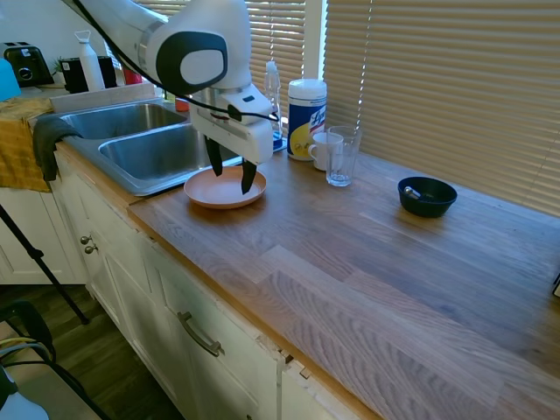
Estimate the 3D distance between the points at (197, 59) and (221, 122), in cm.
16.6
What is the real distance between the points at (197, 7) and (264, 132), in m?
0.199
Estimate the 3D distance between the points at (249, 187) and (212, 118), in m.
0.150
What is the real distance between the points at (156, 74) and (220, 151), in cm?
25.9
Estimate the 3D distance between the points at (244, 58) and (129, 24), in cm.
16.5
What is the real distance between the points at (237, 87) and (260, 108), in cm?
4.8
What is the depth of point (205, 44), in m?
0.458
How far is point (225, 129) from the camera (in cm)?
62.0
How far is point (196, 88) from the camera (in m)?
0.485
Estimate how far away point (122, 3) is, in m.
0.481
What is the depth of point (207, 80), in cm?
48.8
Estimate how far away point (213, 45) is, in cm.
46.8
